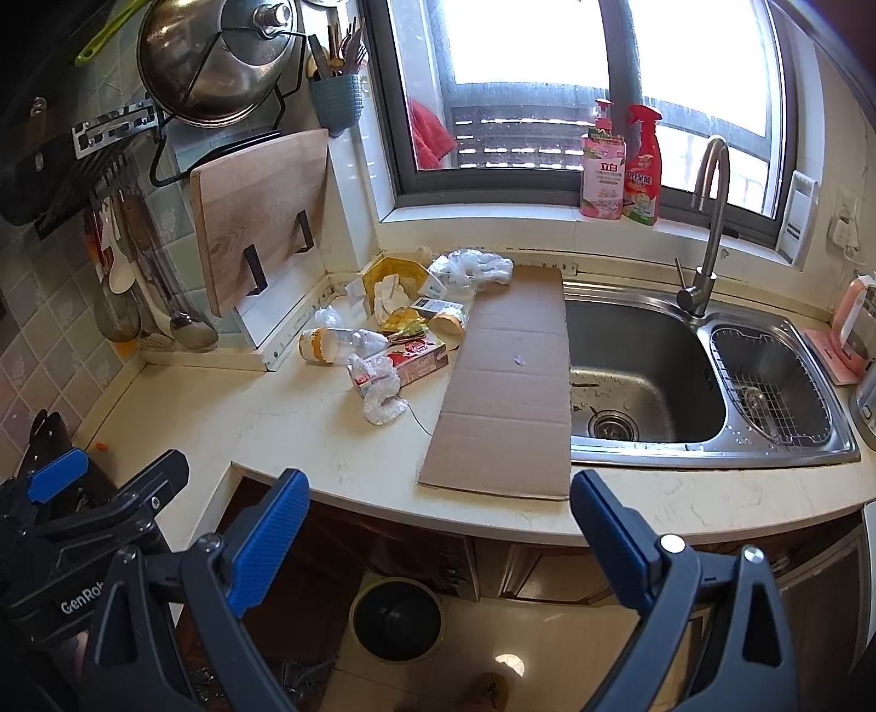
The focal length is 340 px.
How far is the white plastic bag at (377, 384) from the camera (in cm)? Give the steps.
Actual size ~ 8.5 cm
Endpoints: (369, 359), (390, 421)
Size in pixels = sqrt((390 - 369)**2 + (421 - 359)**2) = 65 px
Distance from the camera = focal length * actual size / size in pixels = 340 * 8.5 / 65 = 44.5 cm
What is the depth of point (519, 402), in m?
0.417
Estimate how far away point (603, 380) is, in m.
0.690
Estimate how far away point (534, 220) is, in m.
0.623
